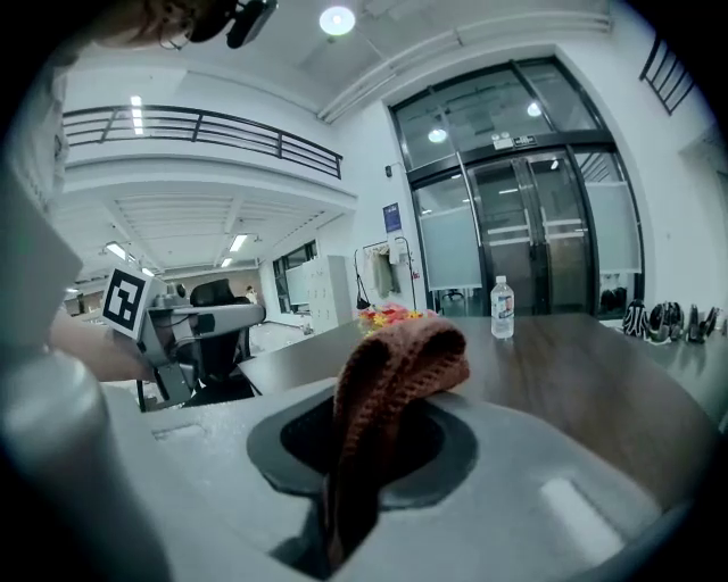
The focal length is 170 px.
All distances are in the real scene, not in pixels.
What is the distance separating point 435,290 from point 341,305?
1760 millimetres

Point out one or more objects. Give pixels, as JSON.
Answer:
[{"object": "flowers", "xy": [391, 314]}, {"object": "clear water bottle", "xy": [503, 307]}, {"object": "reddish-brown knitted cloth", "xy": [394, 364]}]

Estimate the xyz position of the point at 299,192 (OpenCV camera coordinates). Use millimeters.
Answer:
(-947, -1408, 2192)

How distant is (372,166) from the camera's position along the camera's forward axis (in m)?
2.650

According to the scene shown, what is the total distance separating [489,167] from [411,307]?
239.8cm

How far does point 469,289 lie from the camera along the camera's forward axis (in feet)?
7.965

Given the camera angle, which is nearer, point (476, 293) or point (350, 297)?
point (476, 293)

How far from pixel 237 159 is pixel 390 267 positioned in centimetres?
252.2

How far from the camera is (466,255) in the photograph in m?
2.304

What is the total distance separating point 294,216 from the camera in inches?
132.86

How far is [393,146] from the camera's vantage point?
7.742 ft

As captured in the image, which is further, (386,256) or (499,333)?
(386,256)

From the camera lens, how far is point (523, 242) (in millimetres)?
1765

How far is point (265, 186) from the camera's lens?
1.825 meters

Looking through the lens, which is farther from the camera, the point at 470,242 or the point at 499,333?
the point at 470,242

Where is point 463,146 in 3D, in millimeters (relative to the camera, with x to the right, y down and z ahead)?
(1520, -2249, 1987)

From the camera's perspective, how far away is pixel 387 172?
247.2 cm

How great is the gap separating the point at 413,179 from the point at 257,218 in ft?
10.039
